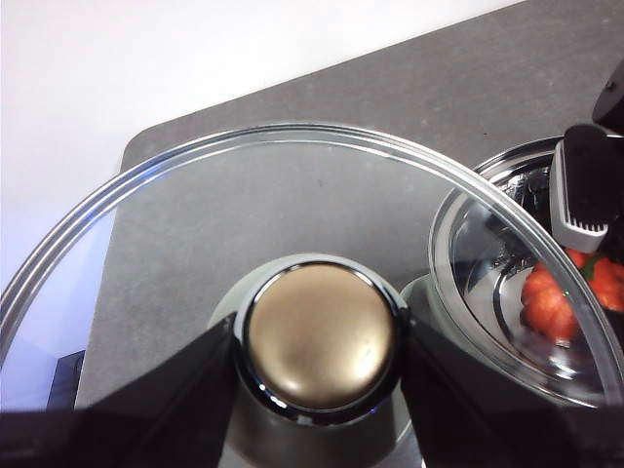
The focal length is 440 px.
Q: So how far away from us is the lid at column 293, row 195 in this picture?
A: 0.641 meters from the camera.
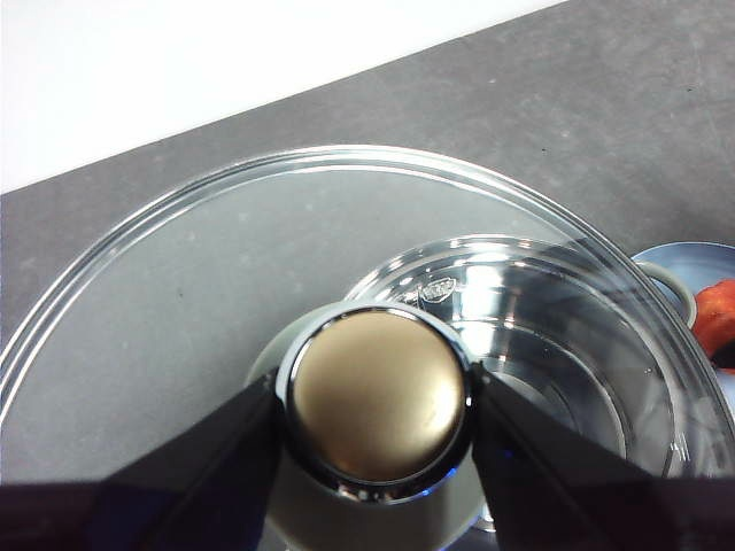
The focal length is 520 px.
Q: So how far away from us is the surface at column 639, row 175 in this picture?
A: 0.608 meters from the camera.
